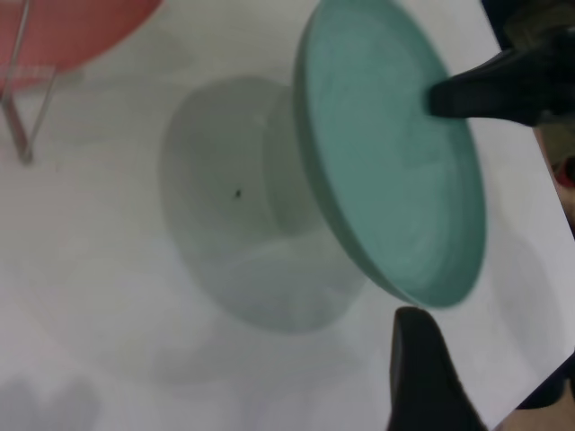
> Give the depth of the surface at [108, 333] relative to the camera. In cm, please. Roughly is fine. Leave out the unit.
32
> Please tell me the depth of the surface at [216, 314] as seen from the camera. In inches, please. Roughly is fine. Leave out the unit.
14
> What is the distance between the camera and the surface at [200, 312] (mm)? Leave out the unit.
354
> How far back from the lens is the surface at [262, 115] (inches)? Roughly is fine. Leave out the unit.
17
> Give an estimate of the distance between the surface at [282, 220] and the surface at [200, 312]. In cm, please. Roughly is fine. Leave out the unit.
10
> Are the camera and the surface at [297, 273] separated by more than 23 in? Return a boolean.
False
